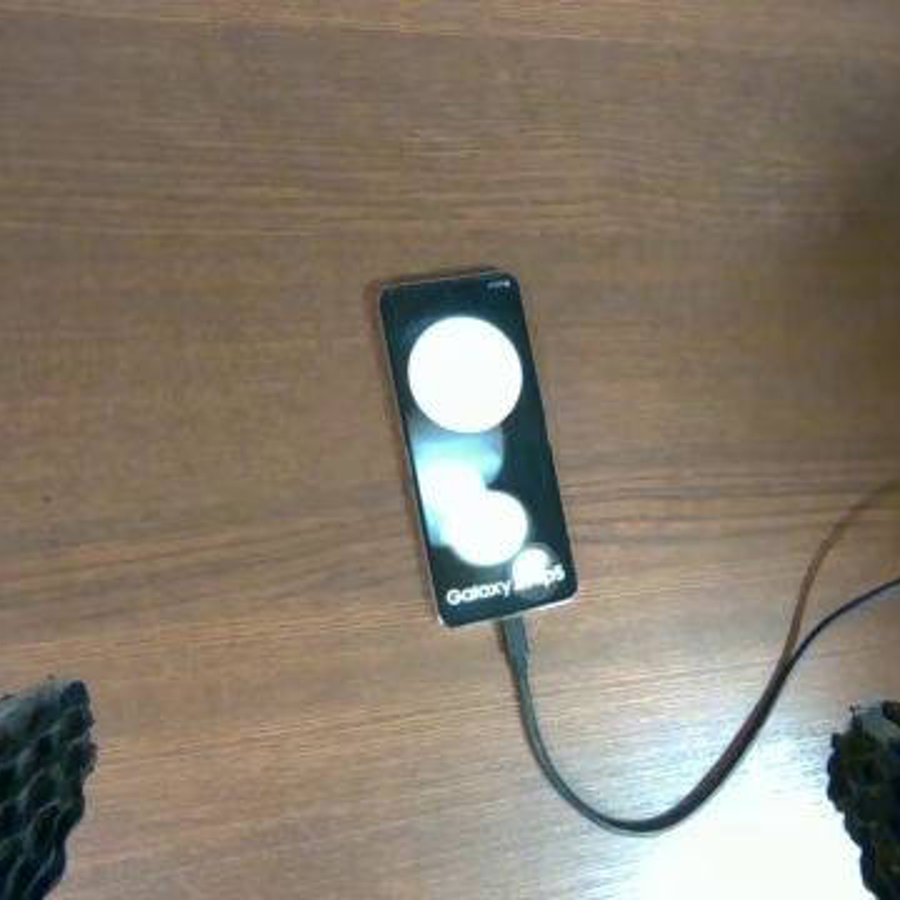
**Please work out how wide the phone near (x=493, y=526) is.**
Roughly 0.070 metres

